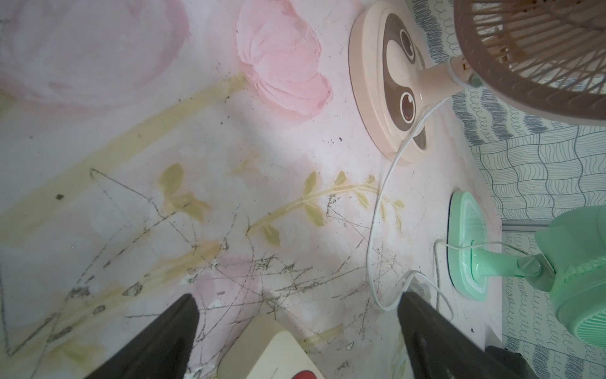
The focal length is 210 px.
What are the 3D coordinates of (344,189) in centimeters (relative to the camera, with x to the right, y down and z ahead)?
(5.0, 0.5, 23.4)

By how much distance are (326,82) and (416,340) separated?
0.221 meters

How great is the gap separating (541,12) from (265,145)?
9.65 inches

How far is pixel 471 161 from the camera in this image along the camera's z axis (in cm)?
57.2

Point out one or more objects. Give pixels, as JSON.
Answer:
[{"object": "white cord", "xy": [377, 208]}]

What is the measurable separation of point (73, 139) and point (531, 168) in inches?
34.78

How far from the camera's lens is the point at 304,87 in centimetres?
21.1

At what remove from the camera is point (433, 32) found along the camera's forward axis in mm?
438

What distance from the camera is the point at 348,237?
0.231 m

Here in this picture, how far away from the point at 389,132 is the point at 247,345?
0.252m

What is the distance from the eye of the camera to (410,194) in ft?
1.087

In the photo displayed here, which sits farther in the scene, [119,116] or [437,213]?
[437,213]

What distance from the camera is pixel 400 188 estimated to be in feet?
1.028

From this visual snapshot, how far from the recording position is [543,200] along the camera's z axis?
64.1 cm

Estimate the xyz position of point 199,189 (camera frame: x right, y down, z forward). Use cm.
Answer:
(-6.6, 0.3, 14.2)

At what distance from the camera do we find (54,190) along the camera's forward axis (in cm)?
10.2

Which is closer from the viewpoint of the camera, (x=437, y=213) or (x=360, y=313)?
(x=360, y=313)
